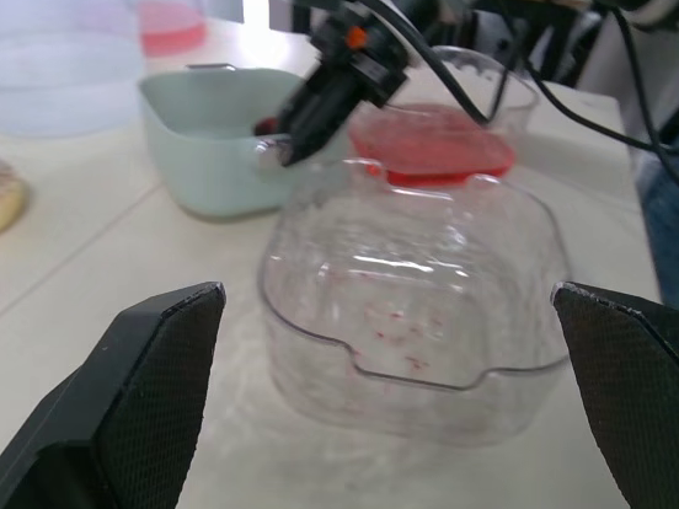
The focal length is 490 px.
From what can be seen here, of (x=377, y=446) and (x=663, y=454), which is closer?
(x=663, y=454)

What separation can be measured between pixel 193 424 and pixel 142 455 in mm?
18

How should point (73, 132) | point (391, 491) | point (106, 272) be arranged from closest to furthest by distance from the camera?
point (391, 491) → point (106, 272) → point (73, 132)

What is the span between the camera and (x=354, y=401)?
232 mm

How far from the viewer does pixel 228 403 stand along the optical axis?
9.60 inches

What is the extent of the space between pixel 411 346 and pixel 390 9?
7.38 inches

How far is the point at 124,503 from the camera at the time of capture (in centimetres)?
6.0

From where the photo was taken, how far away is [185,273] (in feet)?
1.03

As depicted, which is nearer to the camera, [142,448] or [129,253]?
[142,448]

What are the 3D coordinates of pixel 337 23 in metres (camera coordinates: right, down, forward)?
(-0.001, -0.125, 0.262)

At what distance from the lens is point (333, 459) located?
227mm

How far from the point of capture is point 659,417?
0.07m

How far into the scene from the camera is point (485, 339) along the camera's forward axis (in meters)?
0.29

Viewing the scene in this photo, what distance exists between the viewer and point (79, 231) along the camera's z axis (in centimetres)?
34.4

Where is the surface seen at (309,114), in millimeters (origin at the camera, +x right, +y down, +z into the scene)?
(-18, -87, 301)

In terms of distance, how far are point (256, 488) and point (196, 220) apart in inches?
8.15

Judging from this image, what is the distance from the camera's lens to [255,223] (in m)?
0.35

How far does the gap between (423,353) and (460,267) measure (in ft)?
0.27

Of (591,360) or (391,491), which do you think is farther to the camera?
(391,491)

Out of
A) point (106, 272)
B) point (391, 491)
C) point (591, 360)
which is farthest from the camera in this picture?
point (106, 272)

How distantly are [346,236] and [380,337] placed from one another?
3.51 inches

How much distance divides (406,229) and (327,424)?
166 millimetres

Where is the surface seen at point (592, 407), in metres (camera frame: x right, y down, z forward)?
(0.046, 0.028, 0.086)
